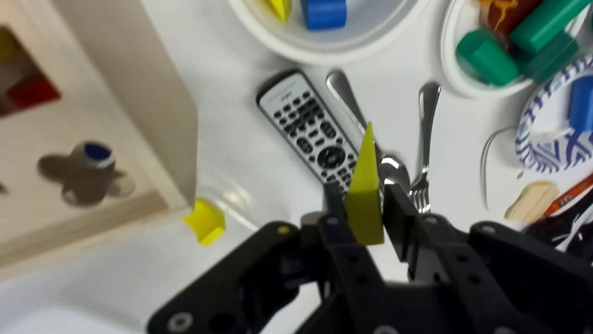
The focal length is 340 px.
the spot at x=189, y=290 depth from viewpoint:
9.2 cm
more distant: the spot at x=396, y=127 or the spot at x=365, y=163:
the spot at x=396, y=127
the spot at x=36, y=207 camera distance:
18.5 cm
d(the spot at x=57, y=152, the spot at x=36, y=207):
3.9 cm
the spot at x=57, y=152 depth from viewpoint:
17.1 cm
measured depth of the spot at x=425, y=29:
31.6 cm
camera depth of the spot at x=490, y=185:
45.7 cm
